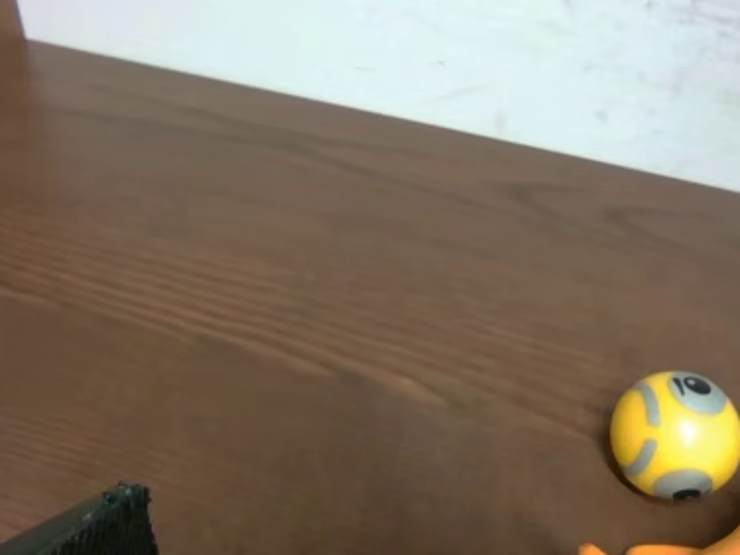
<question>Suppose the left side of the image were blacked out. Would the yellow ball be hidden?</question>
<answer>no</answer>
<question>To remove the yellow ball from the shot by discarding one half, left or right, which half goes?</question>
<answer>right</answer>
